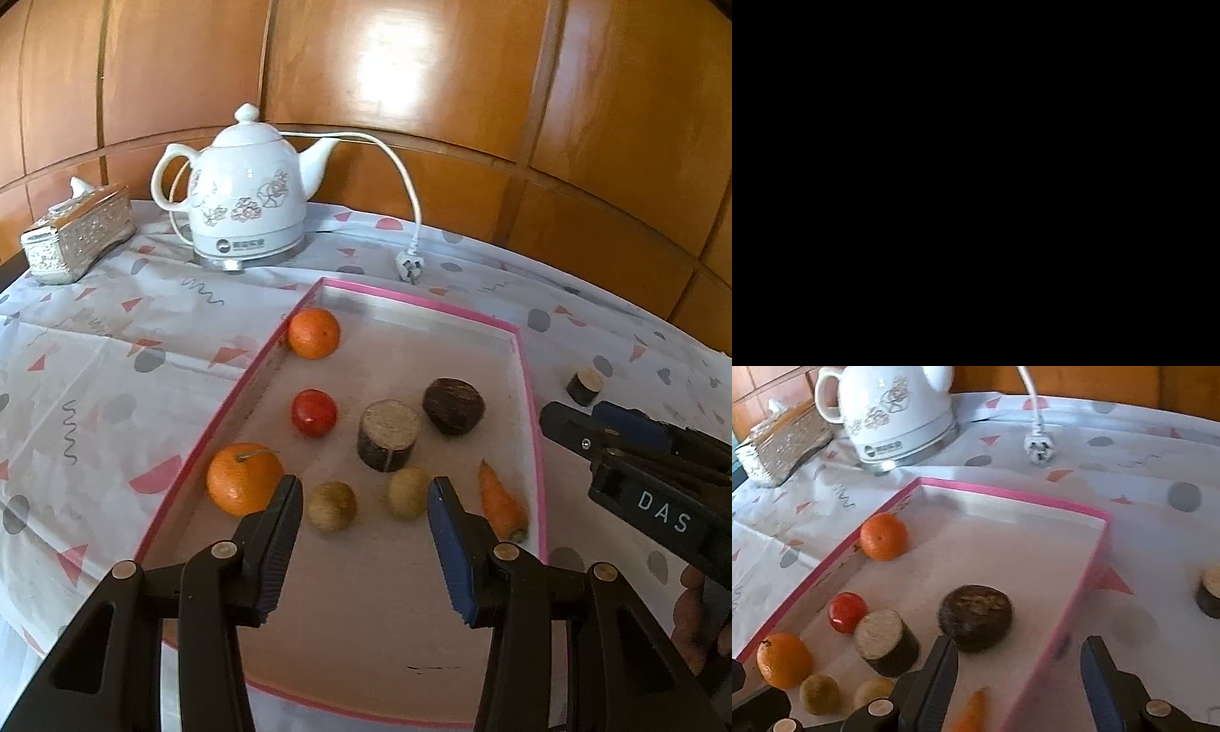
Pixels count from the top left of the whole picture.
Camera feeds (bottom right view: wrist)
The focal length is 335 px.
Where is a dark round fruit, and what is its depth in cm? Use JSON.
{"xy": [976, 618], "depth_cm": 18.4}
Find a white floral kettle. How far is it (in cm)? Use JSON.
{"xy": [894, 414], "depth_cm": 35.3}
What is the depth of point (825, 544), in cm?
30.4
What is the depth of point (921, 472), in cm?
35.6
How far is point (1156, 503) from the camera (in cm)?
27.2
